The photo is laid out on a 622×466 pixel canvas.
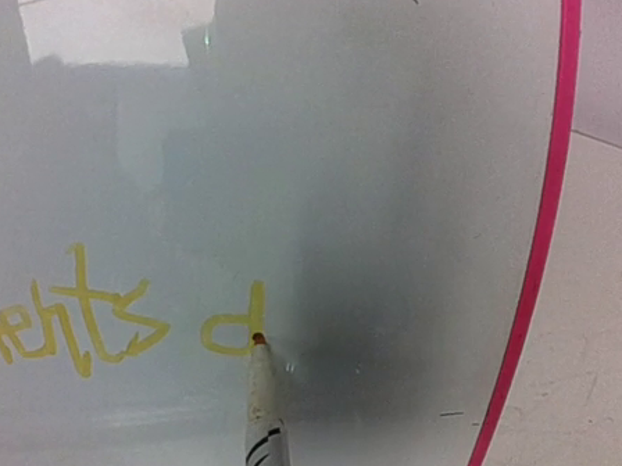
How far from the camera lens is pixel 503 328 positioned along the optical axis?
15.1 cm

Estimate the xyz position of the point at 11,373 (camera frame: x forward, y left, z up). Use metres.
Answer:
(0.138, 0.103, -0.048)

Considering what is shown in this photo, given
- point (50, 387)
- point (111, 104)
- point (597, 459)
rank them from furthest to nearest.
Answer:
1. point (597, 459)
2. point (50, 387)
3. point (111, 104)

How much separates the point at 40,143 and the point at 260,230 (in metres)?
0.064

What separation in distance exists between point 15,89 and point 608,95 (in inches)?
22.29

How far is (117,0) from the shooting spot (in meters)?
0.099

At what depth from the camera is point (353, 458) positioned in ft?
0.552

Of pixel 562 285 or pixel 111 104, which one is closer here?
pixel 111 104

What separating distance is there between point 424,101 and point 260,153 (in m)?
0.044

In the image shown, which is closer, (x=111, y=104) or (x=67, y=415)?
(x=111, y=104)

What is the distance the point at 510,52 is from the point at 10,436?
0.216m

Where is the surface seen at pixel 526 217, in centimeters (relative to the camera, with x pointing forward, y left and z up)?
(13.5, -6.5, 0.6)

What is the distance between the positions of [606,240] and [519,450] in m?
0.220

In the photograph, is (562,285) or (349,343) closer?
(349,343)

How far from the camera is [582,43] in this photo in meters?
0.436

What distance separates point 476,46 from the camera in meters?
0.114

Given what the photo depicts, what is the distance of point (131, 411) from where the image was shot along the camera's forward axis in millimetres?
149

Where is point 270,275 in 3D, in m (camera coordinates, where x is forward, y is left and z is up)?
(0.133, 0.011, -0.012)

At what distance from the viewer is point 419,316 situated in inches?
5.69

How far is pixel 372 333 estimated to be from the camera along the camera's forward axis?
0.476 feet

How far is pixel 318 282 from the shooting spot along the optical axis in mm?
136

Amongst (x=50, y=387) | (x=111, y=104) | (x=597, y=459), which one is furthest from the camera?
(x=597, y=459)

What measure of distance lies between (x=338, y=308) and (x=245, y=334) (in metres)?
0.029
